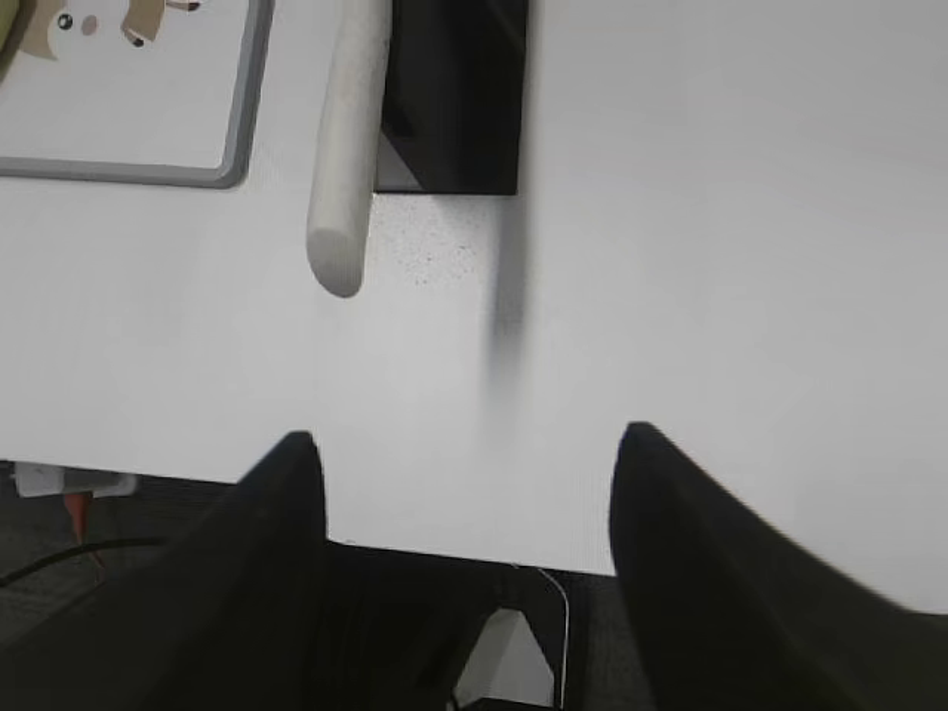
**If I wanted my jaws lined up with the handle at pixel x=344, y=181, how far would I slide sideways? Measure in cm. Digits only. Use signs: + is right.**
-3.9

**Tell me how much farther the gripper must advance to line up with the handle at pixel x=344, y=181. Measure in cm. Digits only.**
13.9

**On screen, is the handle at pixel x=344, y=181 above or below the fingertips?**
above

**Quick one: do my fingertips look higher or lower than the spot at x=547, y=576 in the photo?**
higher

